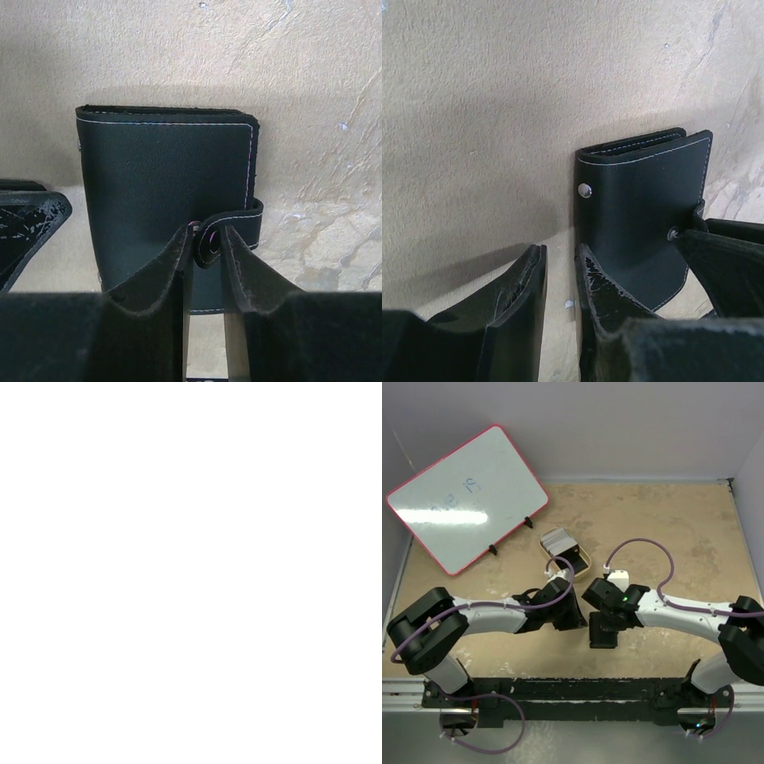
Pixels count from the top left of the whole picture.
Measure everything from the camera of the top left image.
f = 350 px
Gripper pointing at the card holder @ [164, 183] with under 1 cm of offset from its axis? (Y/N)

N.

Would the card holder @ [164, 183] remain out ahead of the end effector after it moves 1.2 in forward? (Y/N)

N.

